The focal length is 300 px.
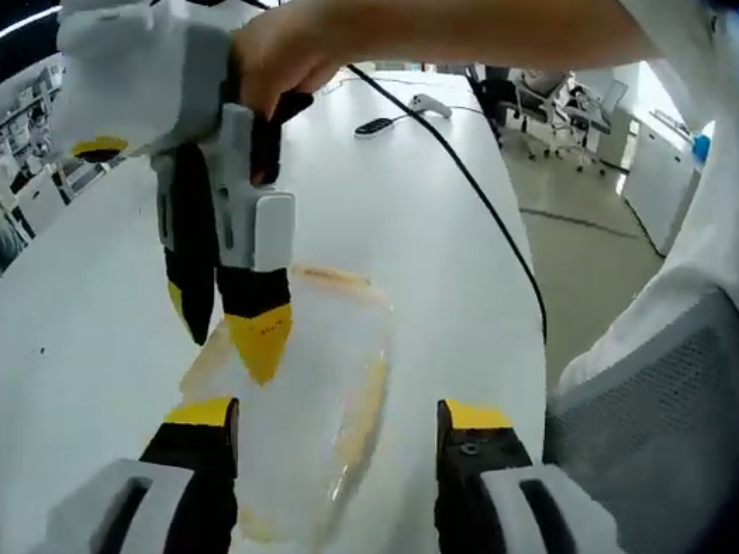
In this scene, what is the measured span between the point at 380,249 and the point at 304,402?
194 mm

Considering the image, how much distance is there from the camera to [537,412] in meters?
0.203

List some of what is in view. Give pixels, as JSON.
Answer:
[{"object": "black cable", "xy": [490, 210]}]

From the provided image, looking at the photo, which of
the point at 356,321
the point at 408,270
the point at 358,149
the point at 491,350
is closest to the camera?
the point at 491,350

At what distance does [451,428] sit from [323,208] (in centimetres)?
36.9

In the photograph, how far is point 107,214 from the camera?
47.3cm

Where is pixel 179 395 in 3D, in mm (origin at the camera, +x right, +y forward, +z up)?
(-170, 217, -112)

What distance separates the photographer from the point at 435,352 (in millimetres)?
252

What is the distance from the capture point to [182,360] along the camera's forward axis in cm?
24.3

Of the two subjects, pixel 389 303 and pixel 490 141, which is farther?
pixel 490 141

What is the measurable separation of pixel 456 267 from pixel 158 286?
0.368 meters

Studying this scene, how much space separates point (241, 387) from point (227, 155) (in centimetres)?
20.2

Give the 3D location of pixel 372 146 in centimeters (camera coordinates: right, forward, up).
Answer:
(1.0, 56.9, 26.5)

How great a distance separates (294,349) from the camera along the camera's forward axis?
257mm

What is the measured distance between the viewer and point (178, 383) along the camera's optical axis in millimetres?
226

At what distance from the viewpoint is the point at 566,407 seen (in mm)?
193

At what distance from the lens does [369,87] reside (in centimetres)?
105.1

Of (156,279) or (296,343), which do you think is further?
(156,279)
